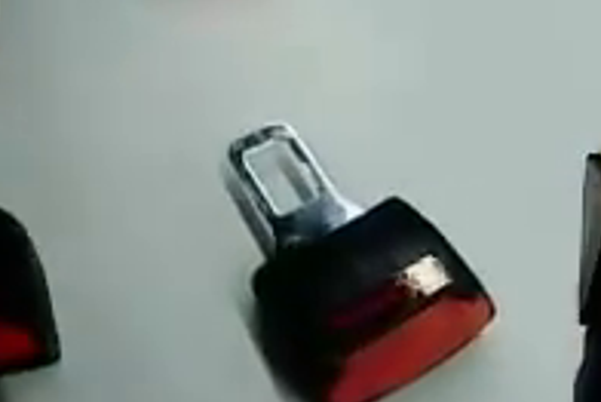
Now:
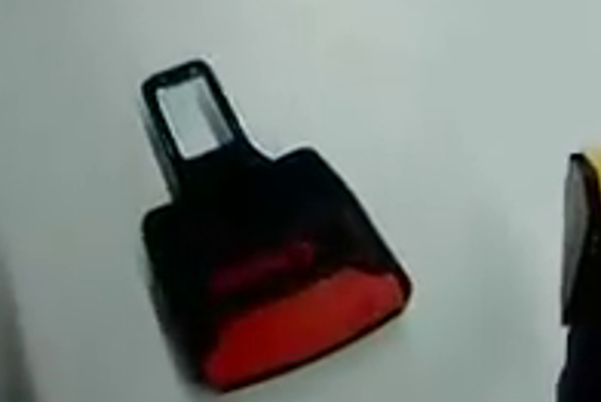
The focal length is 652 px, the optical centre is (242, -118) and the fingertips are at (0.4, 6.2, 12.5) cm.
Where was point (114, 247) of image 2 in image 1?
[208, 300]
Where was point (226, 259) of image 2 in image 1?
[334, 302]
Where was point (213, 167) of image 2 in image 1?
[304, 222]
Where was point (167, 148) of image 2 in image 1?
[261, 207]
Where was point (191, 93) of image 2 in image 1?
[275, 156]
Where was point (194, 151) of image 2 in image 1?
[286, 209]
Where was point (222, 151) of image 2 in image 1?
[311, 208]
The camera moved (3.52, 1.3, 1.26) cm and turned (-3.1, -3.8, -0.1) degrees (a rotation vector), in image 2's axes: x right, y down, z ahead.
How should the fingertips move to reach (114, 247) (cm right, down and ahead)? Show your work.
Match in image 1: (208, 300)
Lens distortion: too large to triangulate
Depth by eye ≈ 15.0 cm
Right of the camera ≈ -3.3 cm
Down from the camera ≈ 9.6 cm
From the fingertips = (right, down, depth) - fingertips = (-3.3, 9.6, 15.0) - (0.4, 6.2, 12.5) = (-3.7, 3.4, 2.5) cm
Would the fingertips close on that exact spot? no
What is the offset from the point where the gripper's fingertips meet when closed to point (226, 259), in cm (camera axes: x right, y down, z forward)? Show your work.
Match in image 1: (334, 302)
Lens distortion: too large to triangulate
Depth by eye ≈ 11.9 cm
Right of the camera ≈ -0.3 cm
Down from the camera ≈ 7.8 cm
From the fingertips = (right, down, depth) - fingertips = (-0.3, 7.8, 11.9) - (0.4, 6.2, 12.5) = (-0.7, 1.6, -0.6) cm
Would the fingertips close on that exact spot? maybe
